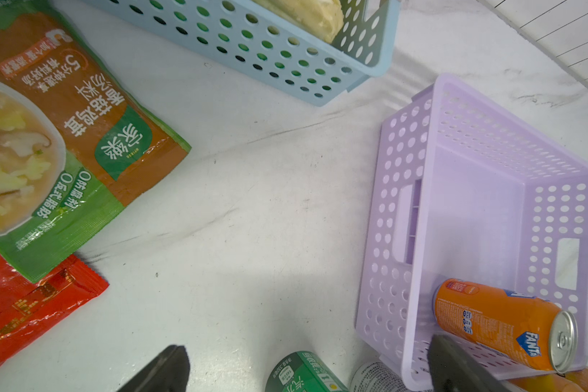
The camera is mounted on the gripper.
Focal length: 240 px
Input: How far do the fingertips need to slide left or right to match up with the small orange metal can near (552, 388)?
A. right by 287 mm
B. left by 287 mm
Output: A
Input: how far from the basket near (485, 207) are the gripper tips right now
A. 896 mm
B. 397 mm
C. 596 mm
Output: B
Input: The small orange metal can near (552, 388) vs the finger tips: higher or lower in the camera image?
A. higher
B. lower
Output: B
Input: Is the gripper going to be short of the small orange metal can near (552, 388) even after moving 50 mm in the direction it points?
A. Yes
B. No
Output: A
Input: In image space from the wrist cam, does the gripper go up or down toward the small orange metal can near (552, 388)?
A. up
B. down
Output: B
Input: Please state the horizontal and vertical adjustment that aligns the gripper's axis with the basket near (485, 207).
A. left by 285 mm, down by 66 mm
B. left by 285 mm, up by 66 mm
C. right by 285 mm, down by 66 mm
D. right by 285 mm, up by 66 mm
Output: C
